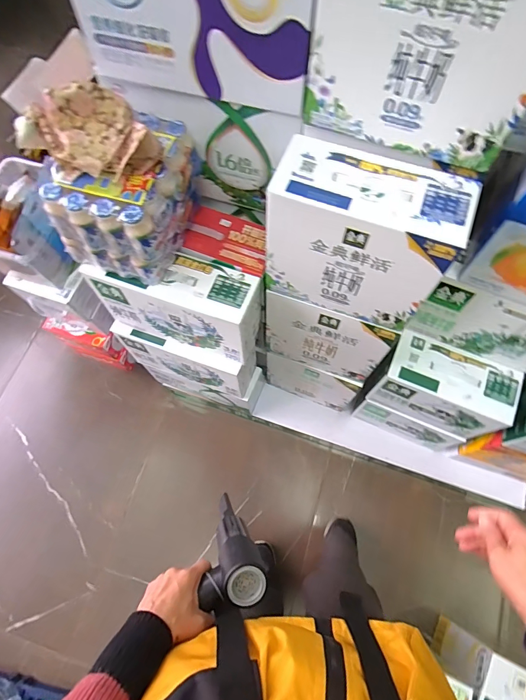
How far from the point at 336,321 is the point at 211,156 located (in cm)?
36.8

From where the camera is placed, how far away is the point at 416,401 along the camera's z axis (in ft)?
3.01

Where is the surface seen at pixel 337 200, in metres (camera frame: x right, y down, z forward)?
(0.098, -0.197, 0.508)

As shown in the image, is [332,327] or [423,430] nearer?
[332,327]

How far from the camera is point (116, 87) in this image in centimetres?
60.2

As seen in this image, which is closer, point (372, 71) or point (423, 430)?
point (372, 71)

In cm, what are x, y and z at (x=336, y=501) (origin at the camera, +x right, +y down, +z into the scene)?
(23.5, 48.4, 123.2)

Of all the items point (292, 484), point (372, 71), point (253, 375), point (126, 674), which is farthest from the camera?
point (292, 484)

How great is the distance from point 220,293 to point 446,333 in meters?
0.51

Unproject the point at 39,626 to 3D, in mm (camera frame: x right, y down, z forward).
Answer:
(-631, 781, 1089)

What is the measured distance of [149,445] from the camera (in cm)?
131.0

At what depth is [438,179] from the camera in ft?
1.70

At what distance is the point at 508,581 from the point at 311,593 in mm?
511

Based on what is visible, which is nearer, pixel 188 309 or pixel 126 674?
pixel 126 674

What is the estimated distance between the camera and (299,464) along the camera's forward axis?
127.2cm

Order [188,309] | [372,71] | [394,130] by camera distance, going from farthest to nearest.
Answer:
[188,309], [394,130], [372,71]

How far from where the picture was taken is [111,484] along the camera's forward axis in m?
1.25

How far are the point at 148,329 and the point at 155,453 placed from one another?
588mm

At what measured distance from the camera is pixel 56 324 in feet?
3.49

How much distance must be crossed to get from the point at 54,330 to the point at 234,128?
30.85 inches

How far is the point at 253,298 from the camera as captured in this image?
2.334ft

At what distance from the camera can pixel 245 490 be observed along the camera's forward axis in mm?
1232

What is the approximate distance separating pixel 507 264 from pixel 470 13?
35.9 centimetres
